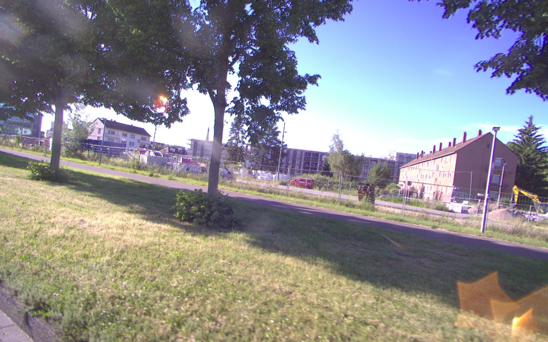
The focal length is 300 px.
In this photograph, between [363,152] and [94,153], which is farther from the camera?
[363,152]

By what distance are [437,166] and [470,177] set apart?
11.4 meters

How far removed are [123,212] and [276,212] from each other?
17.7 ft

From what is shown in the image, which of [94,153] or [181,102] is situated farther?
[94,153]

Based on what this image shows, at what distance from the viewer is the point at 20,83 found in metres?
14.7

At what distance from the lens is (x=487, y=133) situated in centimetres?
5218

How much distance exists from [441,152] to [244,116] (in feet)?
225

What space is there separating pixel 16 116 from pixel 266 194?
42.9 feet

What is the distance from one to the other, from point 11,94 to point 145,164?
13.3 meters

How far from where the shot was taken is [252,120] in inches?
392

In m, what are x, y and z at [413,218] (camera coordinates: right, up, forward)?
(7.07, -2.31, 15.06)

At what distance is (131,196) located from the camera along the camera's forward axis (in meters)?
11.6

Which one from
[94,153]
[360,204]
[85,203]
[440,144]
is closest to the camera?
[85,203]

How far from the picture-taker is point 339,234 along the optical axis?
863cm

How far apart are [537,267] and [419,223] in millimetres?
6378

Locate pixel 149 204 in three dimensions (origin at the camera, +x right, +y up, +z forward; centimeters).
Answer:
(-403, -106, 972)

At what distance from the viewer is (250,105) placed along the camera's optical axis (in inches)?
393

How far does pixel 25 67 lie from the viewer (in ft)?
41.2

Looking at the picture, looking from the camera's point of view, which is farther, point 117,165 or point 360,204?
point 117,165

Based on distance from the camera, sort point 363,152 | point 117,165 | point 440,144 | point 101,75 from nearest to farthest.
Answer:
point 101,75
point 117,165
point 363,152
point 440,144

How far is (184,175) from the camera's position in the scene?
24.4 meters

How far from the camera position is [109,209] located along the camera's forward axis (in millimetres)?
7805

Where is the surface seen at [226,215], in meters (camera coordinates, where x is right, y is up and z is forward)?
(-1.26, -1.14, 7.95)
